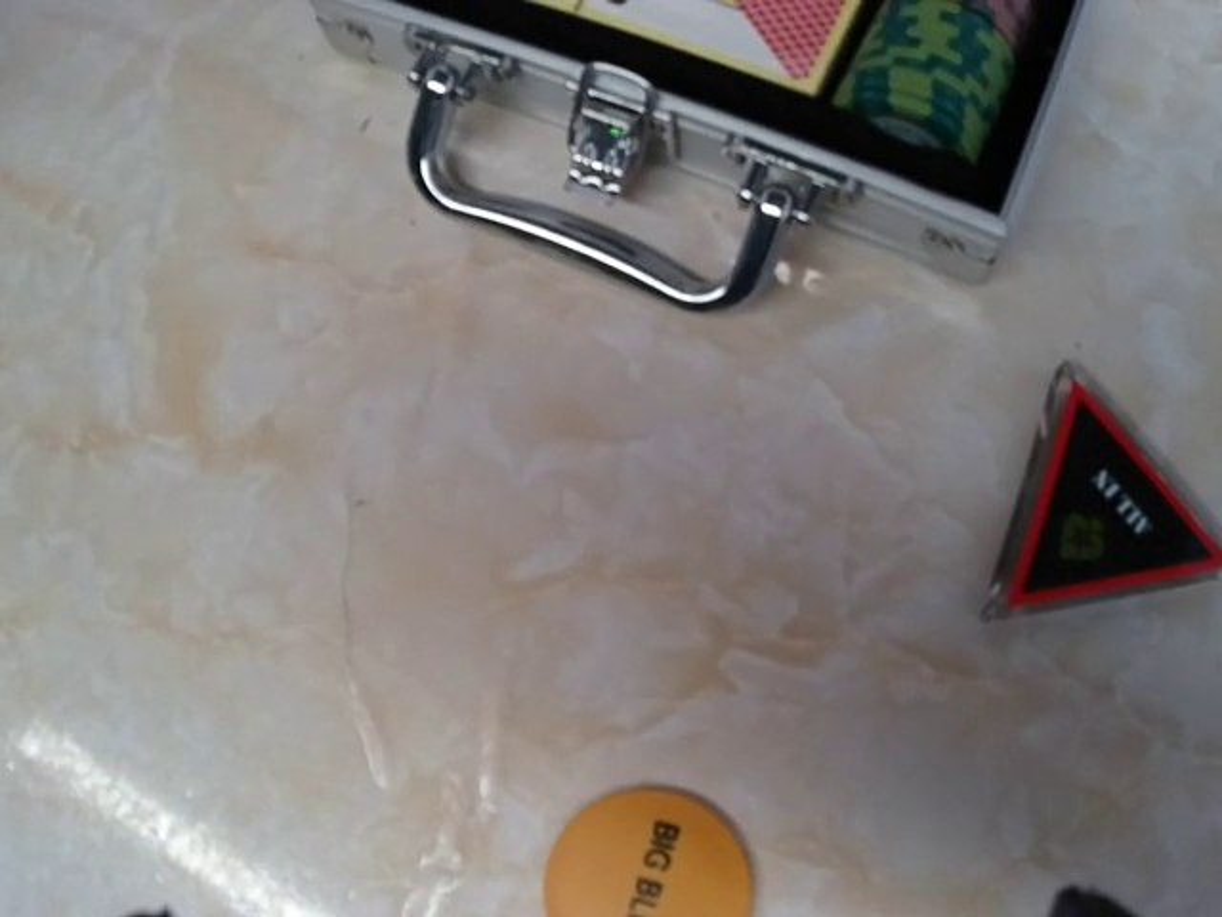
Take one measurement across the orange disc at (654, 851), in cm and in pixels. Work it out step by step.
Actual size ≈ 4.7 cm
Edge pixels: (550, 851), (749, 851)
Size in the image = 749 - 550 = 199 px
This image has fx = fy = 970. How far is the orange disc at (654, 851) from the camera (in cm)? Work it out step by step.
Distance = focal length × actual size / size in the image = 970 × 4.7 / 199 = 22.9 cm
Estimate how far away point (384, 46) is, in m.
0.267
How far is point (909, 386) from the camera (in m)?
0.243
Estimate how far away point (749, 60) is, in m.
0.240
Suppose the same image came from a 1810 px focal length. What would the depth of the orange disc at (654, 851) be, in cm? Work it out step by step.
Distance = focal length × actual size / size in the image = 1810 × 4.7 / 199 = 42.7 cm
